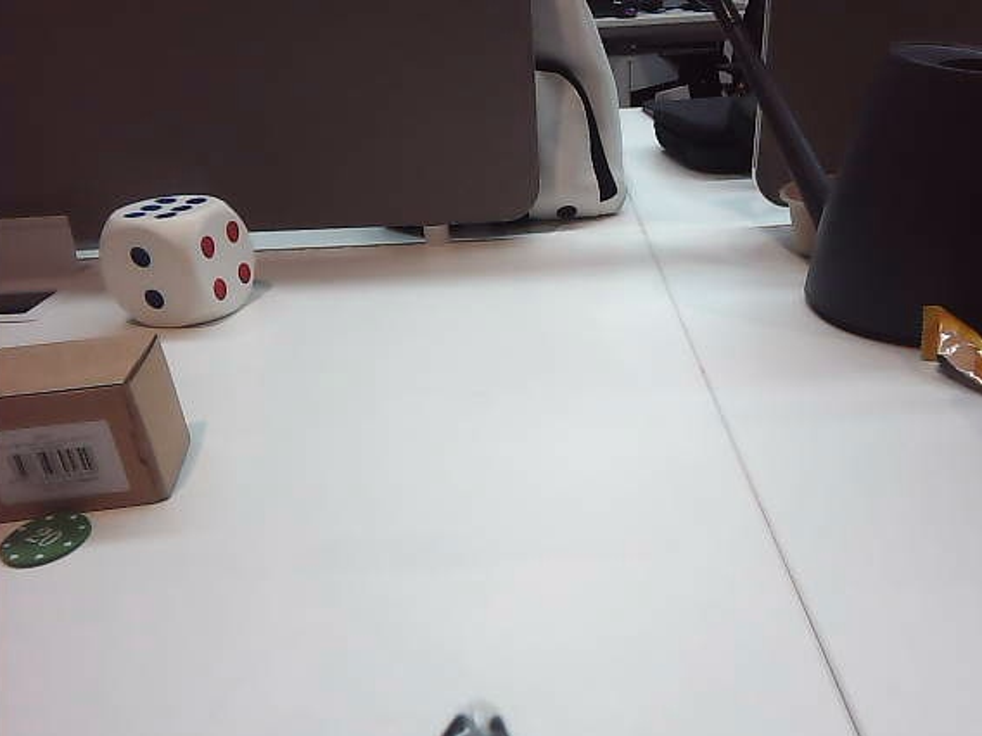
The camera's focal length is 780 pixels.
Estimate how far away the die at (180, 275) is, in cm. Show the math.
Actual size: about 10.3 cm
Edges: (165, 197), (190, 326)
Size in the image = sqrt((190 - 165)^2 + (326 - 197)^2) = 131 px
Depth = focal length * actual size / size in the image = 780 * 10.3 / 131 = 61.3 cm
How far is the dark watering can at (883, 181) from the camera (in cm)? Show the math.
Actual size: about 18.1 cm
Edges: (855, 332), (909, 43)
Size in the image = sqrt((909 - 855)^2 + (332 - 43)^2) = 294 px
Depth = focal length * actual size / size in the image = 780 * 18.1 / 294 = 48.0 cm
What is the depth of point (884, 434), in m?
0.422
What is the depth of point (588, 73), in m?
0.732
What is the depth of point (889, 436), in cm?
42.2
